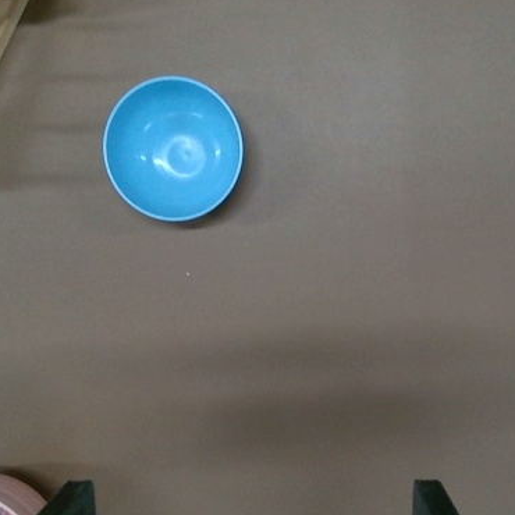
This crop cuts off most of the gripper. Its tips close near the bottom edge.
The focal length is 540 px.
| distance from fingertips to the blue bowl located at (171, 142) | 44.8 cm |
